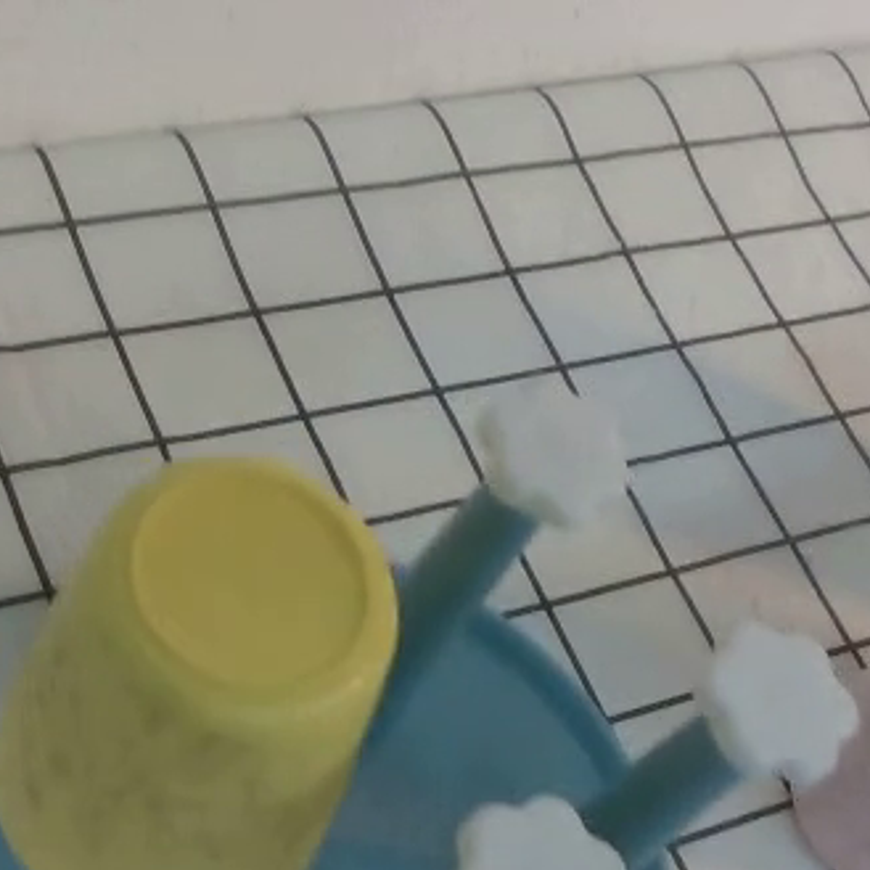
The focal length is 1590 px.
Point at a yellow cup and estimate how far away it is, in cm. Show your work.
Position in the image: (170, 757)
Edges: (46, 628), (352, 766)
Apparent span = sqrt((352 - 46)**2 + (766 - 628)**2) = 336 px
Physical span ~ 6.7 cm
Distance = focal length * physical span / apparent span = 1590 * 6.7 / 336 = 31.7 cm
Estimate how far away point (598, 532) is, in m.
0.519
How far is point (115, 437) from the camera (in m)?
0.481
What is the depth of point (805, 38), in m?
0.664
